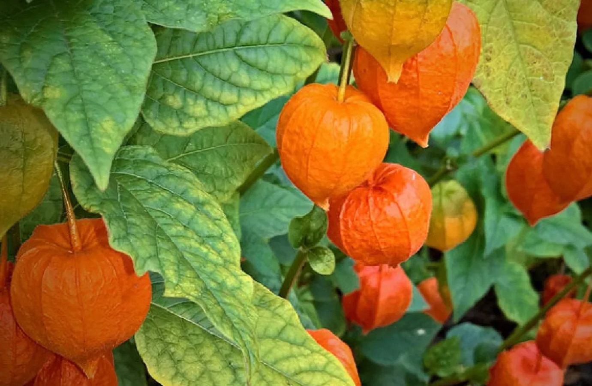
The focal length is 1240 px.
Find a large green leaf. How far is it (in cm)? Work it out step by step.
Position in the image: (173, 236)
Edge pixels: (79, 158), (255, 351)
Size in the image = sqrt((255 - 79)^2 + (351 - 158)^2) = 261 px
Actual size ≈ 8.5 cm
Distance from the camera = focal length * actual size / size in the image = 1240 * 8.5 / 261 = 40.4 cm
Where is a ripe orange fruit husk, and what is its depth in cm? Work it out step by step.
Position in the image: (78, 292)
Edge pixels: (33, 232), (117, 345)
Size in the image = sqrt((117 - 33)^2 + (345 - 232)^2) = 141 px
Actual size ≈ 4.5 cm
Distance from the camera = focal length * actual size / size in the image = 1240 * 4.5 / 141 = 39.6 cm
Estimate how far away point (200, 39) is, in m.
0.457
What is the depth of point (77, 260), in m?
0.400
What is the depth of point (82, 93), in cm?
36.5
